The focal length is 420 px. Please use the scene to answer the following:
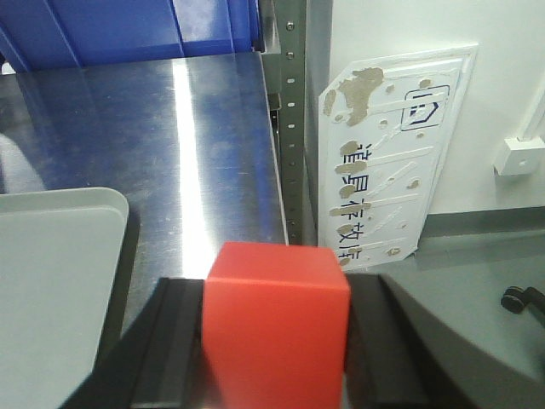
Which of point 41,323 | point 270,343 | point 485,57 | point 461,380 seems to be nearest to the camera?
point 461,380

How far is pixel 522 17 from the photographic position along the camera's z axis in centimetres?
79.7

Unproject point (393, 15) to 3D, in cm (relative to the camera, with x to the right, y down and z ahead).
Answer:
(21.5, -31.3, 76.2)

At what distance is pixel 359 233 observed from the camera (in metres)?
1.163

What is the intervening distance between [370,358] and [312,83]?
2.878ft

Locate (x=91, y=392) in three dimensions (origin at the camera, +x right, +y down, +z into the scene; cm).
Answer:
(-3.0, 3.3, 7.0)

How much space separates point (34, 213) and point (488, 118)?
939 millimetres

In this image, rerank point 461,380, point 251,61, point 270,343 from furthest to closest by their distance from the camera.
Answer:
point 251,61 > point 270,343 > point 461,380

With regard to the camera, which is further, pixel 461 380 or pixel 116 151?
pixel 116 151

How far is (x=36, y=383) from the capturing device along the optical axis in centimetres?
27.2

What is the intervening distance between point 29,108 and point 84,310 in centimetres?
30.6

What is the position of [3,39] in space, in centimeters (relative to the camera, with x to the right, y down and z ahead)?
(-32.6, -18.3, 51.4)

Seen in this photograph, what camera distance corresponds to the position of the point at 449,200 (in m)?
1.173

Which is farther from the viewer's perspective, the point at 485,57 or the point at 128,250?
the point at 485,57

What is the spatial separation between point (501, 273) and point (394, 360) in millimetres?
1344

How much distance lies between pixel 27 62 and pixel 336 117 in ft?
1.824

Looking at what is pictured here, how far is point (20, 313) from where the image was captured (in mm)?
304

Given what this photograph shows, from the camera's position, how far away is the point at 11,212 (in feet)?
1.208

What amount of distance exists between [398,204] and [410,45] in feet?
1.435

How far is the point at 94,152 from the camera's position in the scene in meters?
0.434

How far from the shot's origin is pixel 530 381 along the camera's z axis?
0.068 m

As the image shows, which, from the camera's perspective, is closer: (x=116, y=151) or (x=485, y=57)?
(x=116, y=151)

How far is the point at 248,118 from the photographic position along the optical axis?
45.6cm
